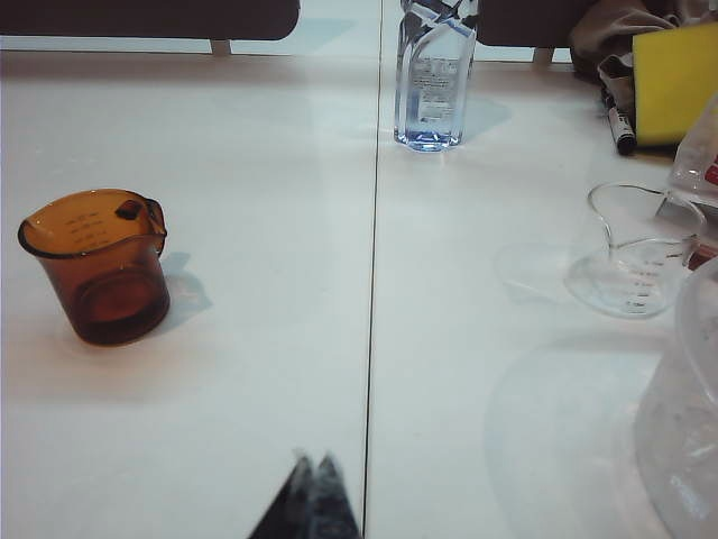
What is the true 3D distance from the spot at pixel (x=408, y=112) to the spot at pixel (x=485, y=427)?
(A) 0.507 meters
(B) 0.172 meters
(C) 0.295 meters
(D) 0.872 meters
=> C
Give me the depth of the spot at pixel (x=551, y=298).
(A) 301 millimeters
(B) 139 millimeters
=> A
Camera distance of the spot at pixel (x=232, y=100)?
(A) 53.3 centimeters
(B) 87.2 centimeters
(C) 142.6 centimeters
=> A
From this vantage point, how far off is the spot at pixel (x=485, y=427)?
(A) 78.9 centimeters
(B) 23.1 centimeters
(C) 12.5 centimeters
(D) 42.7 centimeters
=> B
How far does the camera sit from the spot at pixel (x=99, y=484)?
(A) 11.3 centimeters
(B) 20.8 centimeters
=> B
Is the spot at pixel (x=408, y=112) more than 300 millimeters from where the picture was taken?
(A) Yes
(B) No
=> A
